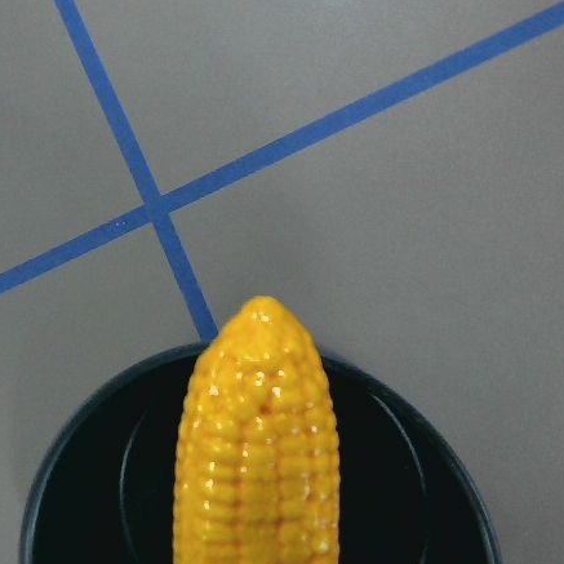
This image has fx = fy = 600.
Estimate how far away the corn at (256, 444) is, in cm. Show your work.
True size ≈ 4.7 cm
Edges: (178, 444), (337, 444)
Size in the image = 337 − 178 = 159 px
Depth = focal length × true size / size in the image = 600 × 4.7 / 159 = 17.7 cm
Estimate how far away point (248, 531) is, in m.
0.165
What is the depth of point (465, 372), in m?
0.279
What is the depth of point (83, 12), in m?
0.321
